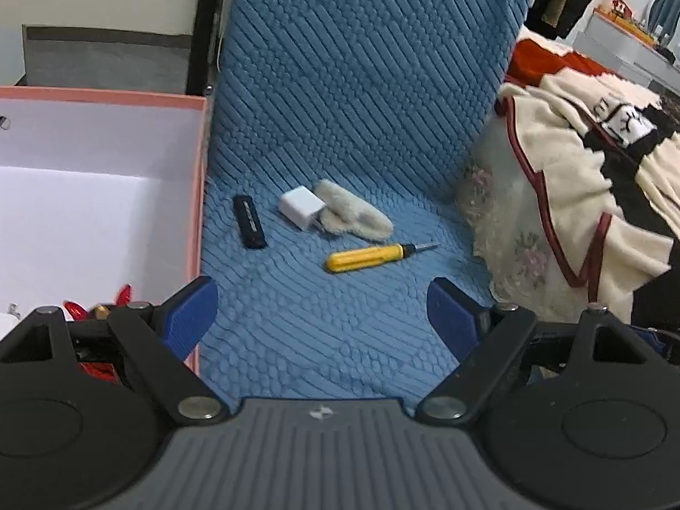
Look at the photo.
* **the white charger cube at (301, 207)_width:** 50 mm.
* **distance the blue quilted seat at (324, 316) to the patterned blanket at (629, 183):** 394 mm.
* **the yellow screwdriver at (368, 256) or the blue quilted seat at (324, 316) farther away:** The yellow screwdriver.
